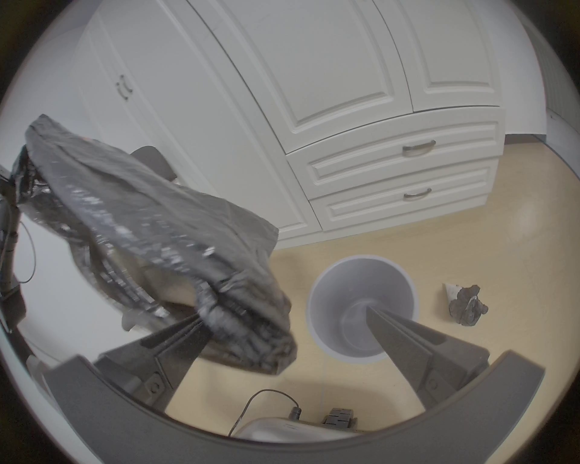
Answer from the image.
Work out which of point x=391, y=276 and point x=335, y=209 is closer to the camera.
point x=391, y=276

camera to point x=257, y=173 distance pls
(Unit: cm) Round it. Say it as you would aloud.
fifty-two centimetres

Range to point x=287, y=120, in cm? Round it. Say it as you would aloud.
thirty-eight centimetres

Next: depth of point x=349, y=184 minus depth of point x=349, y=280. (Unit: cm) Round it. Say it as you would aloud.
ten centimetres

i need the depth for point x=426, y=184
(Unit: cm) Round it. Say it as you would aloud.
forty-three centimetres

